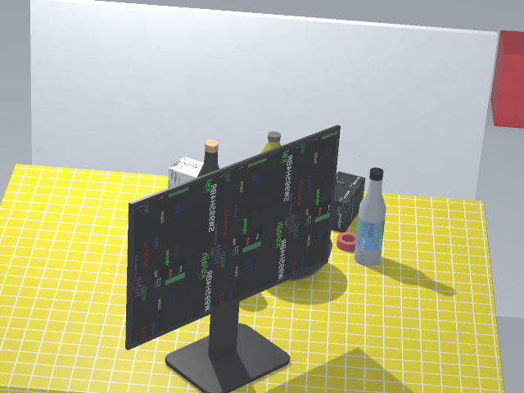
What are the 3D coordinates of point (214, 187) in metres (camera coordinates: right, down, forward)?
(-0.091, -0.018, 3.245)

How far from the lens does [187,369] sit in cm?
345.8

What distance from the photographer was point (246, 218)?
334.7 cm

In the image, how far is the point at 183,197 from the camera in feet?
10.499

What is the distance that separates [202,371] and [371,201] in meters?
0.593

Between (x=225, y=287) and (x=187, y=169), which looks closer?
(x=225, y=287)

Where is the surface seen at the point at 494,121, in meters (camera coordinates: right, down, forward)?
(0.852, -0.275, 6.268)

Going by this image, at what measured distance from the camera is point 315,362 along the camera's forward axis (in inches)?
138.72

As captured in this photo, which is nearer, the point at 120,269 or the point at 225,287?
the point at 225,287

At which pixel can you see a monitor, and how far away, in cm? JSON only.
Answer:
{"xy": [228, 255], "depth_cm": 336.1}

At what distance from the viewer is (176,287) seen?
3295 millimetres

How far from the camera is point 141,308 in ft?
10.668

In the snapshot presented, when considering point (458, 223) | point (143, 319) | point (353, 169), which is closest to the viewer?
point (143, 319)

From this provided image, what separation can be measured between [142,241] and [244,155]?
4.215 feet

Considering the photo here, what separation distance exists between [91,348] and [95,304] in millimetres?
162

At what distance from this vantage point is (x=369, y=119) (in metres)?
4.359

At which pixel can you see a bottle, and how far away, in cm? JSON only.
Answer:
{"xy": [371, 222], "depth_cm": 379.4}

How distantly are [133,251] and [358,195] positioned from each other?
0.965 metres

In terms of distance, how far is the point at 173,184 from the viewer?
405.7 cm
